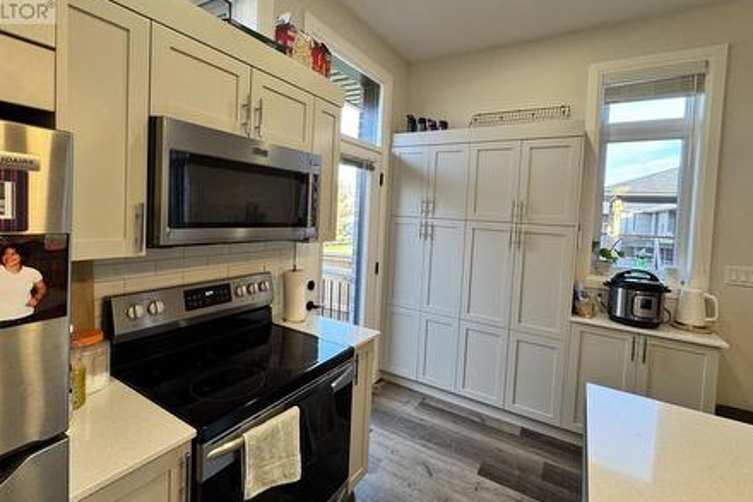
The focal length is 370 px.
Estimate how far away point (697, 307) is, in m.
2.28
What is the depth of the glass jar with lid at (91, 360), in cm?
114.9
